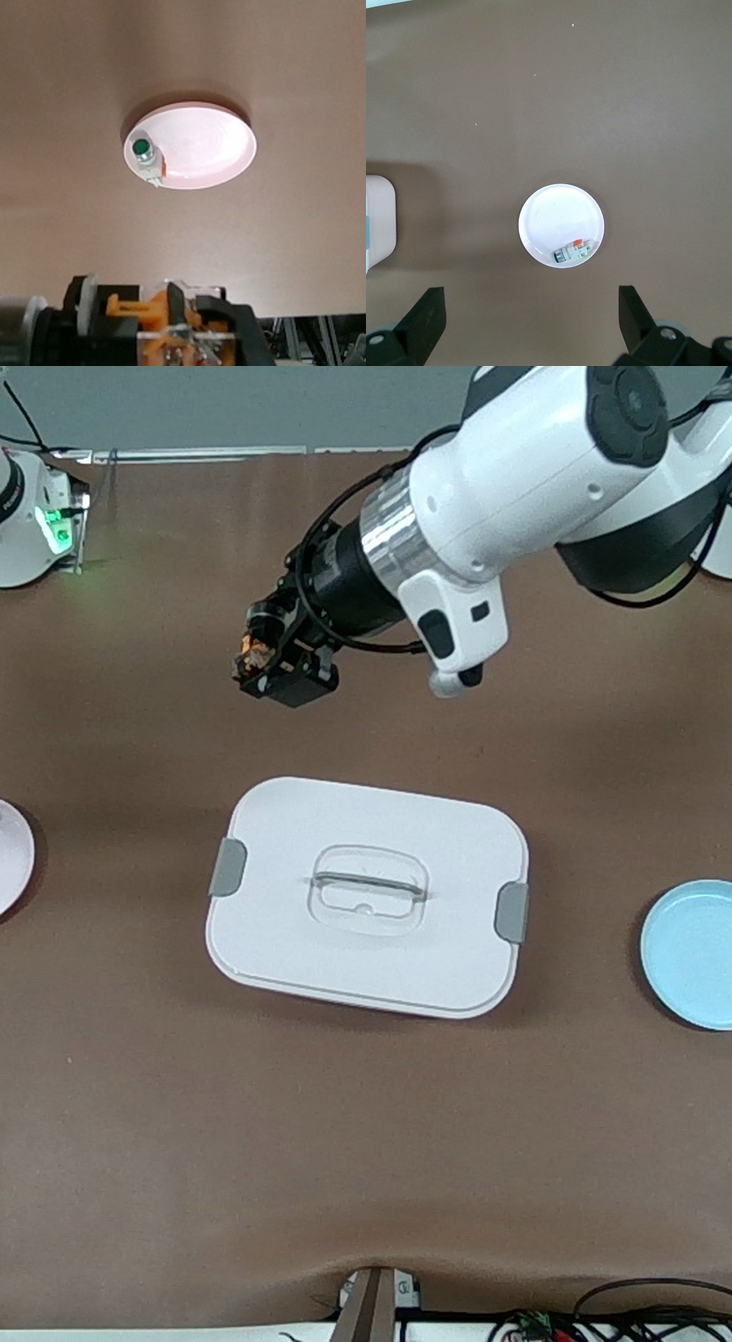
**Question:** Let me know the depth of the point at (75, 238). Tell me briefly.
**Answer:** Roughly 0.958 meters.

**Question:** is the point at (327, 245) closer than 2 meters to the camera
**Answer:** yep

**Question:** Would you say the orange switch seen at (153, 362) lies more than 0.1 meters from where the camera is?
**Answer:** yep

